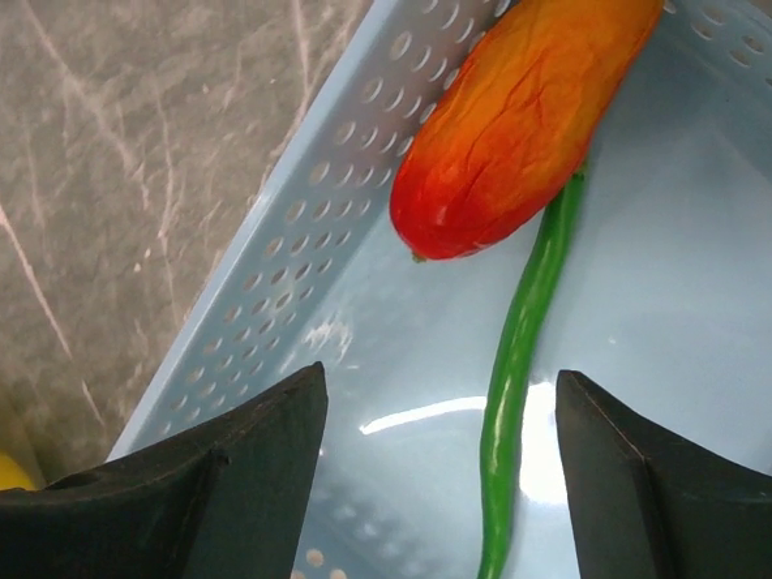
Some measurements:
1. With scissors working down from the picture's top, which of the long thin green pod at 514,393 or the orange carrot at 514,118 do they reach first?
the orange carrot
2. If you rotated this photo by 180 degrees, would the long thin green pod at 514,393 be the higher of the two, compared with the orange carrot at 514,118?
yes
